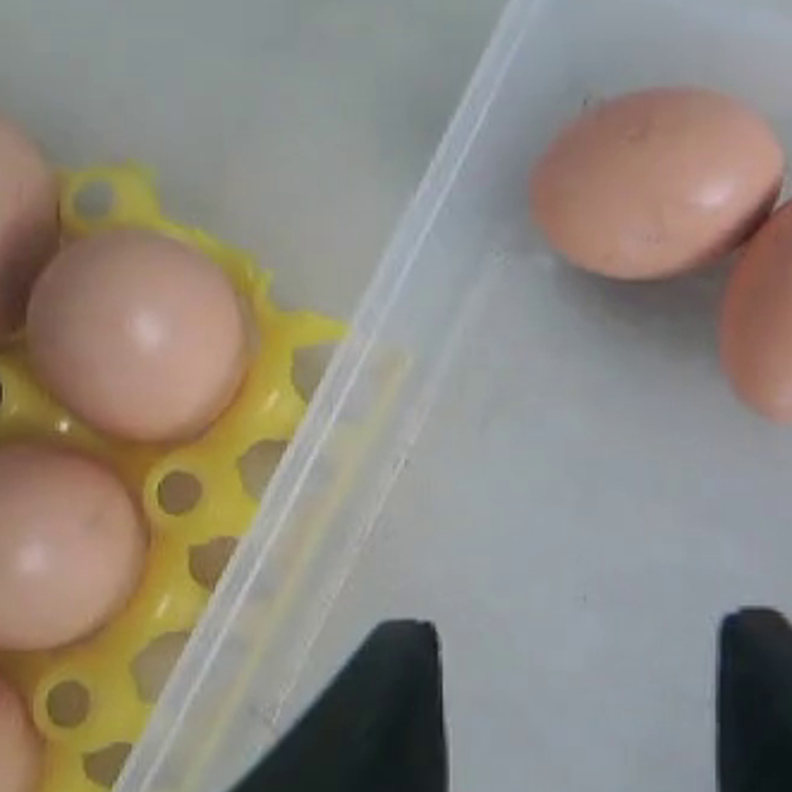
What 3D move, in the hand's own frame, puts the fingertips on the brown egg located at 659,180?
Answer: In the end effector's own frame, reaching the brown egg located at 659,180 takes a move of 2.1 centimeters right, 2.4 centimeters up and 15.2 centimeters forward.
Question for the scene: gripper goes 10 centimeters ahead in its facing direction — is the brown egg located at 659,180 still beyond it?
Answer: Yep.
